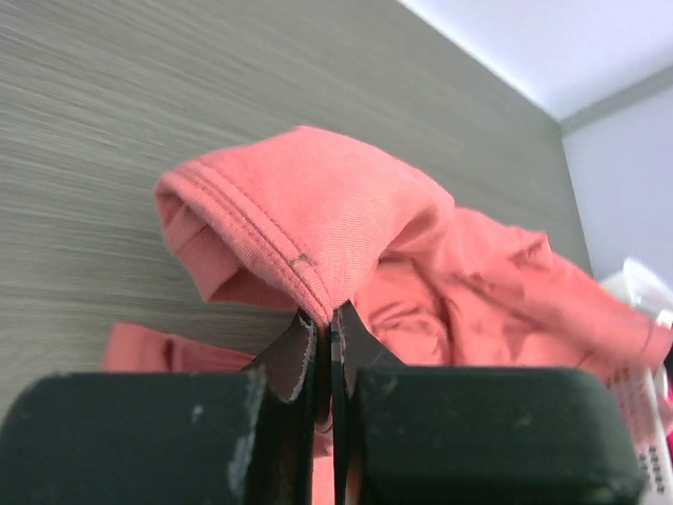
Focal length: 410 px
Input: Depth of pixel [513, 117] minus depth of pixel [183, 276]? (Unit: inches)
Output: roughly 17.1 inches
Input: distance camera pixel [27, 141]
(Unit: inches)
Output: roughly 9.9 inches
Input: Which is further into the scene, pixel [149, 127] or pixel [368, 28]?
Output: pixel [368, 28]
Input: Guess how far pixel [286, 209] is from the lens. (Unit: inches)
Output: roughly 5.2 inches
Input: Tell me the distance from the camera to pixel [265, 177]. (Unit: inches)
Output: roughly 5.5 inches
Input: Any idea how far pixel [286, 209] is from pixel [149, 127]? (Unit: inches)
Output: roughly 8.8 inches
Input: In the actual world, pixel [265, 177] is how far from pixel [27, 141]? (Unit: inches)
Output: roughly 8.1 inches
